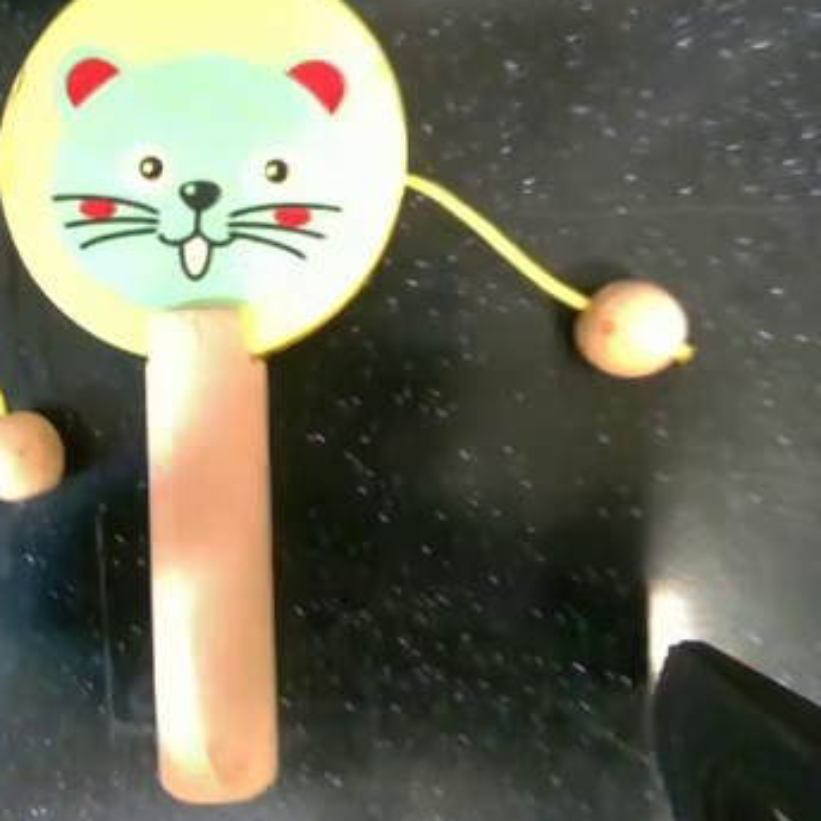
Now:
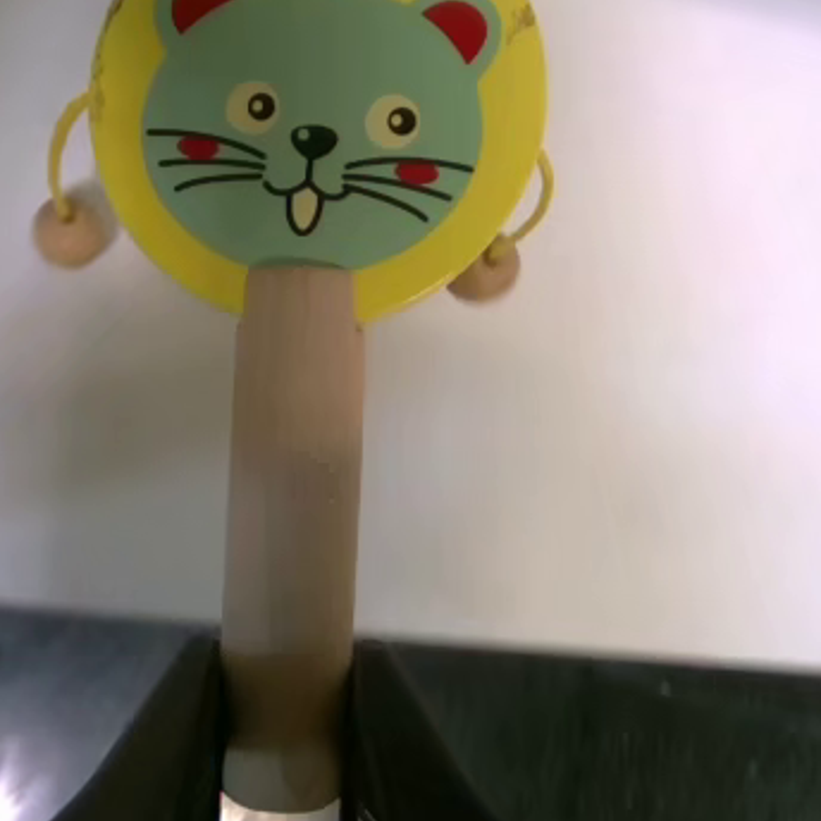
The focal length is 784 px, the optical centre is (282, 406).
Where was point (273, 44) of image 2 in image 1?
moved
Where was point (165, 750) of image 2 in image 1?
on the gripper
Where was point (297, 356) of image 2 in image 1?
moved
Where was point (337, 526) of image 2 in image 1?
moved
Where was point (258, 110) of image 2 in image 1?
moved
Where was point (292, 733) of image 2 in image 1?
moved
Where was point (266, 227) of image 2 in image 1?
moved
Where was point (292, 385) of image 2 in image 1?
moved
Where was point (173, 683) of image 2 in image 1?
on the gripper
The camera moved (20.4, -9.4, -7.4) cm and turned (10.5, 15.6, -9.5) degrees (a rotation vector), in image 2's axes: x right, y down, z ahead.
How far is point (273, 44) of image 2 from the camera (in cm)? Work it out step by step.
In image 1: it moved, so can't triangulate
Depth ≈ 9.2 cm
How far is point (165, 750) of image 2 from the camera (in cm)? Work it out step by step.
In image 1: it moves with the camera, so can't triangulate
Depth ≈ 7.3 cm
